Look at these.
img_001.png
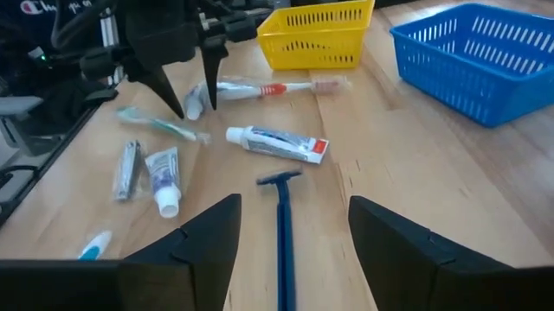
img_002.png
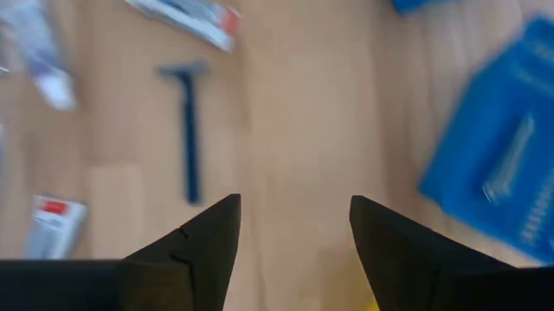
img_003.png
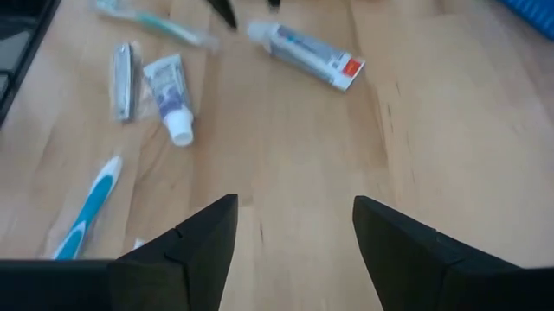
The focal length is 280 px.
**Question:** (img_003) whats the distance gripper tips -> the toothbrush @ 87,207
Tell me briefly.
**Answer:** roughly 169 mm

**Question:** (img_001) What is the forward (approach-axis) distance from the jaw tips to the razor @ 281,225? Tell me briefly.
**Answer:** Something like 85 mm.

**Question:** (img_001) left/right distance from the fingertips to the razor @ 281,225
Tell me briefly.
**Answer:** Something like 6 mm left.

